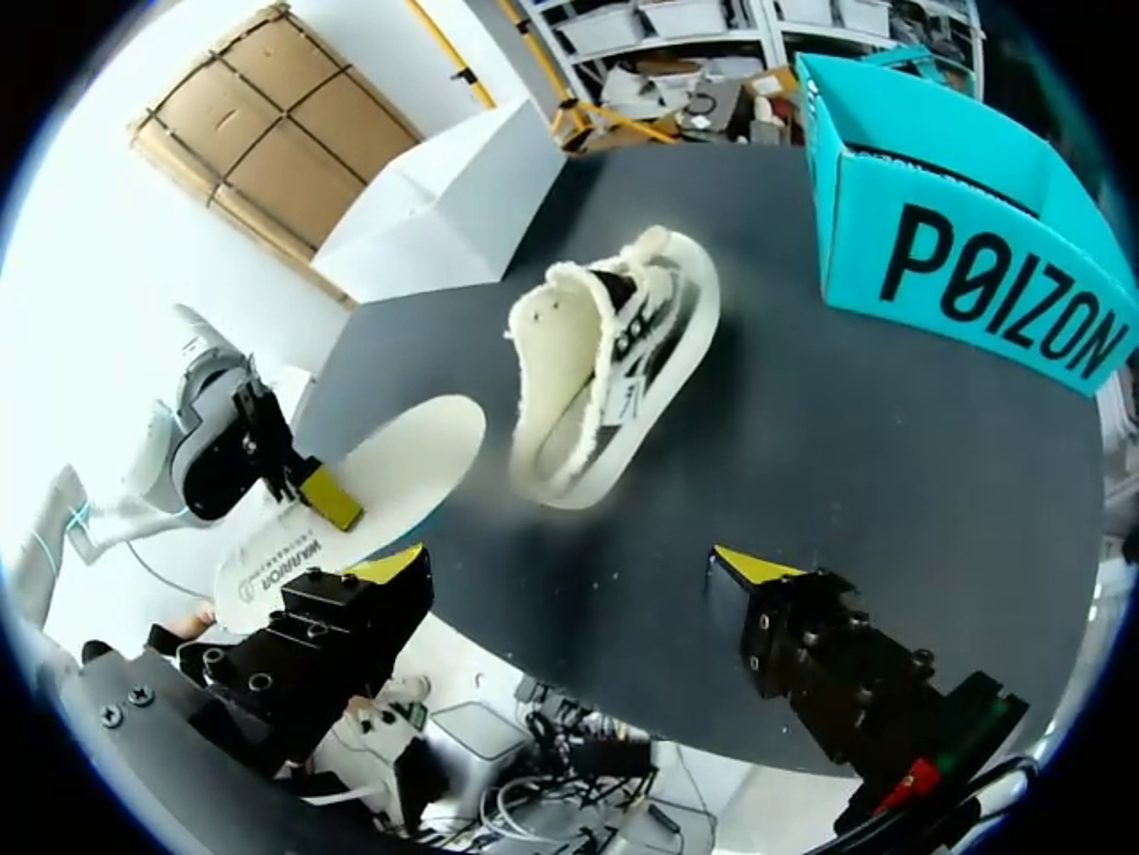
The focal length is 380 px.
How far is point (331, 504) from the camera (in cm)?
19.4
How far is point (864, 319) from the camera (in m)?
0.245
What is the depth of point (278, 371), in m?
1.091
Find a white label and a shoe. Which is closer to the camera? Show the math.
White label: at (627, 392), depth ≈ 25.1 cm
Shoe: at (611, 337), depth ≈ 21.5 cm
Depths: 21.5 < 25.1
Closer to the camera: shoe
